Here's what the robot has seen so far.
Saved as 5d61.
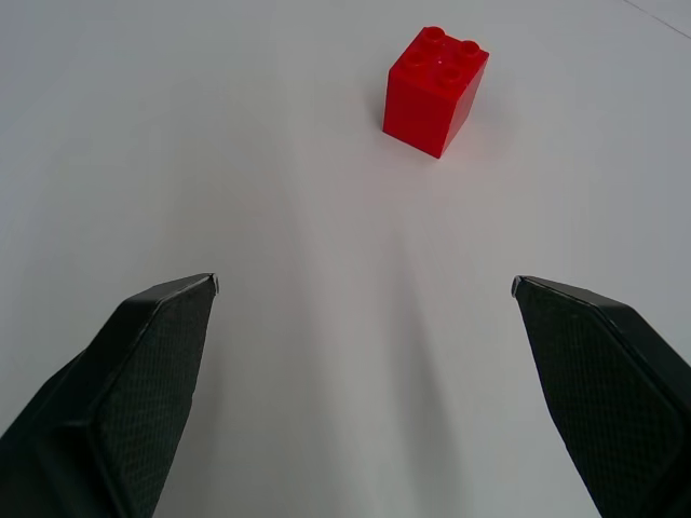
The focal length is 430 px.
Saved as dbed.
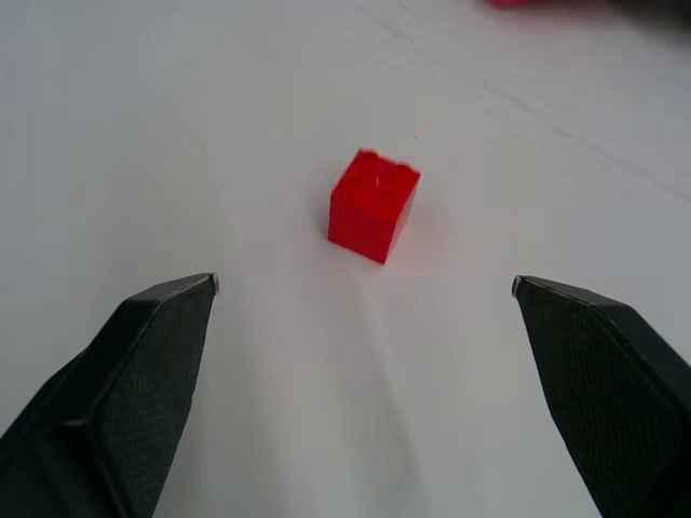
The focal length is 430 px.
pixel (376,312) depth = 19.6 cm.
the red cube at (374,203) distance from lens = 18.4 cm.
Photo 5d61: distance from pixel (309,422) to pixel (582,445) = 8.9 cm.
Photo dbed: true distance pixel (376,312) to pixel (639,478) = 13.8 cm.
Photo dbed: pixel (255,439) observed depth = 15.8 cm.
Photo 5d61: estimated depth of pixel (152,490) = 6.7 cm.
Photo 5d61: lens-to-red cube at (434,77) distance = 16.9 cm.
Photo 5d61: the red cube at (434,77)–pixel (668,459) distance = 15.0 cm.
